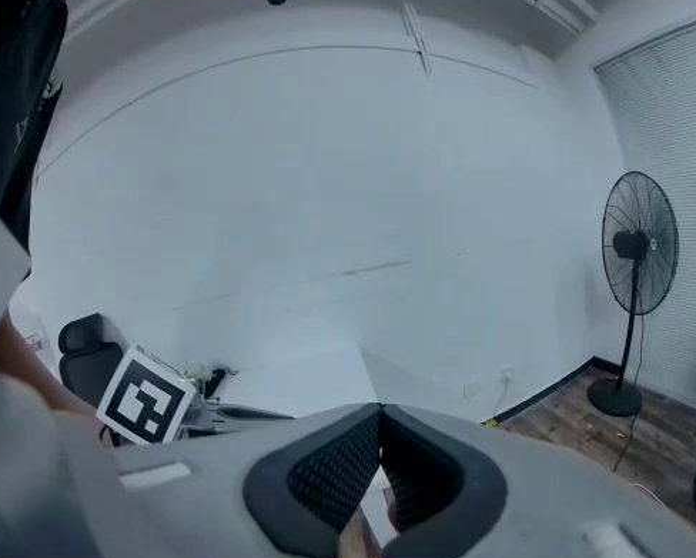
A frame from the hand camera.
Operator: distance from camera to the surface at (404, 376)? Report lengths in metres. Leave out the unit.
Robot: 0.885
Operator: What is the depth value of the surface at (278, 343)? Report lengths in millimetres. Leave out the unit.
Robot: 836
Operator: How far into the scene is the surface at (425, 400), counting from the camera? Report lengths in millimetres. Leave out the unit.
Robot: 903
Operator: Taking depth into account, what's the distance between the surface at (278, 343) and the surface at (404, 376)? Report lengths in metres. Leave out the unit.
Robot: 0.559
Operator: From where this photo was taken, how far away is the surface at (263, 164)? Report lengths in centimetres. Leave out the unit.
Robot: 79.1
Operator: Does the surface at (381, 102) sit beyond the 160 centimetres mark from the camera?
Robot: No.
